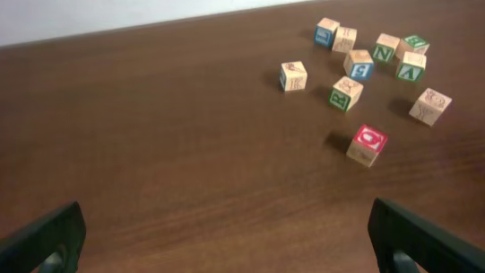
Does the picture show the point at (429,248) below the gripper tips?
Yes.
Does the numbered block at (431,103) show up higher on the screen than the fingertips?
Yes.
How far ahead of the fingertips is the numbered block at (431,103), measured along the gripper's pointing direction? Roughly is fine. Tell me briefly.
10 inches or so.
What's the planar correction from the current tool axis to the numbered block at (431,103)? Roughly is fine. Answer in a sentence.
It's 10 inches right and 3 inches down.
